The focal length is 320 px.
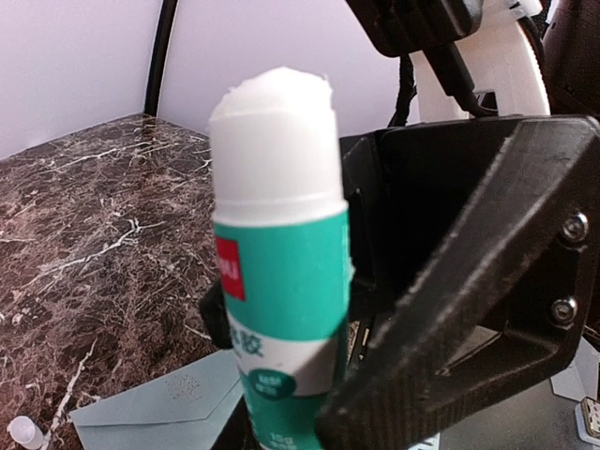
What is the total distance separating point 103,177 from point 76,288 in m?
0.261

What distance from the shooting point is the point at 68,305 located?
286 mm

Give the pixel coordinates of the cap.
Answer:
(23, 434)

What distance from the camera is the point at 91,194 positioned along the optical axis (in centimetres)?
44.9

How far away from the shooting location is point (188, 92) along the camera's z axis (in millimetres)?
824

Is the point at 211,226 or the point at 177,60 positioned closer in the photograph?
the point at 211,226

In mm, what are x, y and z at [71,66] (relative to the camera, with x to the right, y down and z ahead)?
(-492, -358, 541)

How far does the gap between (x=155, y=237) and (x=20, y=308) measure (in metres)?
0.209

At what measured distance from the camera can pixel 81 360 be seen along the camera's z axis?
0.801ft

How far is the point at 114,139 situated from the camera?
62.6 cm

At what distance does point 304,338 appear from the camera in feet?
0.168

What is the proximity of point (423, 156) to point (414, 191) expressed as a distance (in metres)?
0.013

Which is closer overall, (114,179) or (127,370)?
(127,370)

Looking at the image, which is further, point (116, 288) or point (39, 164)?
point (39, 164)

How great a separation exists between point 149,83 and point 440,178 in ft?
3.123

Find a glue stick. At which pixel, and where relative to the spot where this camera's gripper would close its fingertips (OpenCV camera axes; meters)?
(281, 281), offset (-0.004, -0.046, -0.044)

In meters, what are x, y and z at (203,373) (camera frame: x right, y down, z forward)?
(-0.085, 0.141, 0.280)

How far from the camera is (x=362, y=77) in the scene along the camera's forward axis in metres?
0.656

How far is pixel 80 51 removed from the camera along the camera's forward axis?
1.774ft
